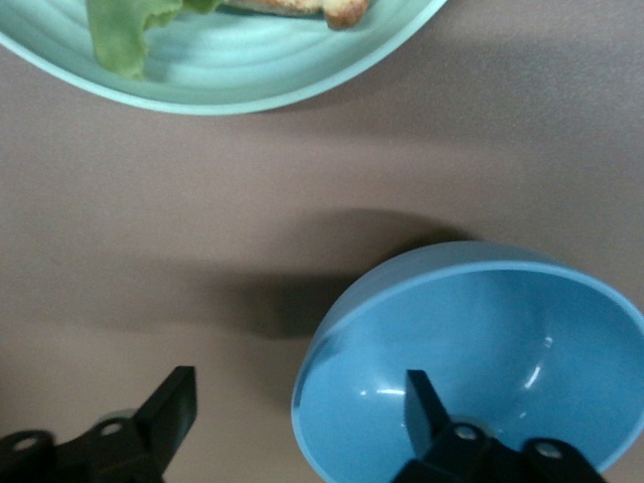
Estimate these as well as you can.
camera-nearest of pixel 498,185 and pixel 35,417: Pixel 498,185.
pixel 406,234 distance from viewpoint: 176 mm.
pixel 597,226 range from camera: 174 mm.
viewer distance to pixel 451,235: 176 mm.
camera depth of pixel 139,172: 165 mm.
